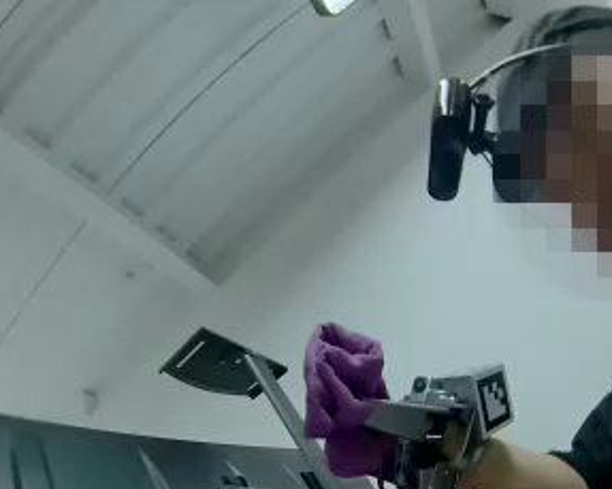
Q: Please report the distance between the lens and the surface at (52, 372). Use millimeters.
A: 1409 millimeters.
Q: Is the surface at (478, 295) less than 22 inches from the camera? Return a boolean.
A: False
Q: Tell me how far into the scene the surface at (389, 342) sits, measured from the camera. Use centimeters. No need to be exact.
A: 120 centimeters.
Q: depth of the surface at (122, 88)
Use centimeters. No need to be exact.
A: 115 centimeters.
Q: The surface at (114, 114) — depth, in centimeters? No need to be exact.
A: 117 centimeters.
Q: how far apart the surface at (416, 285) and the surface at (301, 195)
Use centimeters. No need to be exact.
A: 78 centimeters.
